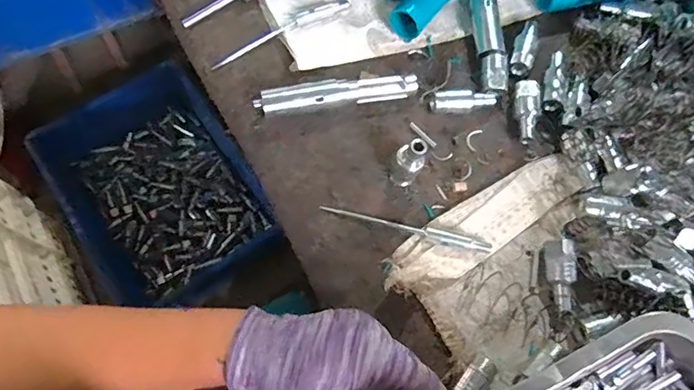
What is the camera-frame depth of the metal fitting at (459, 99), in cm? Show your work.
Edge pixels: (428, 102), (497, 99)
Actual size across the view ≈ 5.6 cm
Size in pixels = √((497 − 428)² + (102 − 99)²) = 69 px
Focal length ≈ 500 px
Distance = focal length × actual size ÷ size in pixels = 500 × 5.6 ÷ 69 = 40.6 cm
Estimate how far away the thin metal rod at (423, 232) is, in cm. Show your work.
Edge pixels: (321, 210), (492, 248)
Actual size across the view ≈ 13.2 cm
Size in pixels = √((492 − 321)² + (248 − 210)²) = 175 px
Distance = focal length × actual size ÷ size in pixels = 500 × 13.2 ÷ 175 = 37.7 cm
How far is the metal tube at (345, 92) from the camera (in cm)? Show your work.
Edge pixels: (252, 104), (418, 82)
Actual size across the view ≈ 13.4 cm
Size in pixels = √((418 − 252)² + (104 − 82)²) = 167 px
Distance = focal length × actual size ÷ size in pixels = 500 × 13.4 ÷ 167 = 40.1 cm
